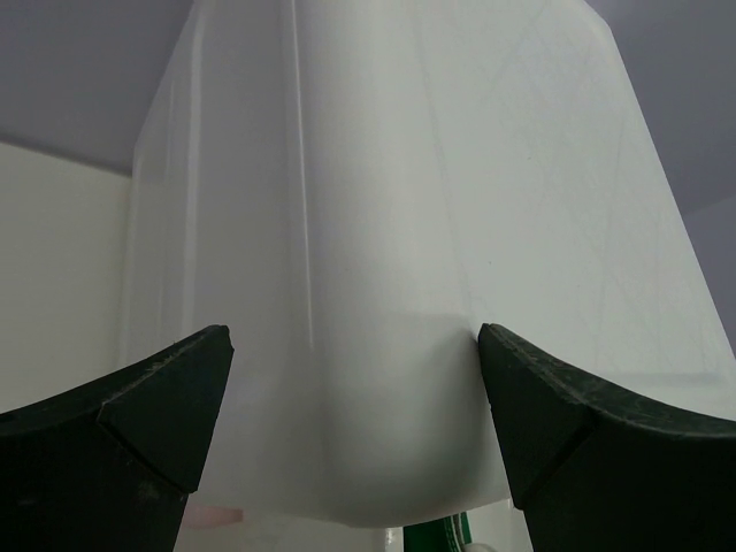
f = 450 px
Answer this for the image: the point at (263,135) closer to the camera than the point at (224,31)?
yes
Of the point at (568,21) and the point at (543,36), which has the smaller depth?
point at (543,36)
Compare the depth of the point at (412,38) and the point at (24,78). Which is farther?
point at (24,78)
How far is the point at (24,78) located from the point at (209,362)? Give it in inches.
18.9
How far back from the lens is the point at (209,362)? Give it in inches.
5.2
